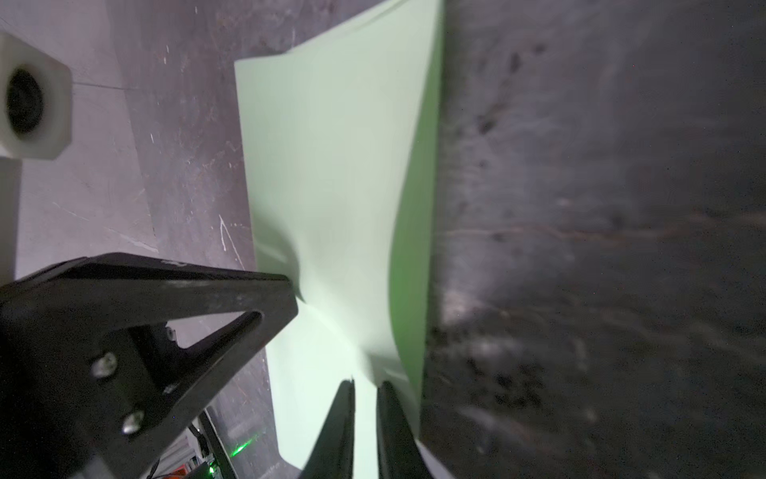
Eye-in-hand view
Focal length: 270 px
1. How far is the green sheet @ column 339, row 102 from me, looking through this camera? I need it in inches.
That's 3.2 inches.
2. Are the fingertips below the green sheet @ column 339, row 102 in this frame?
Yes.
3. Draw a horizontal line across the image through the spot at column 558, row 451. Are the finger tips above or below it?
The finger tips appear above the spot at column 558, row 451 in the image.
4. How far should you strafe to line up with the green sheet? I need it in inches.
Should be 0.3 inches to the left.
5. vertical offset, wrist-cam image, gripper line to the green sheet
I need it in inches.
3.4 inches up relative to the gripper axis.
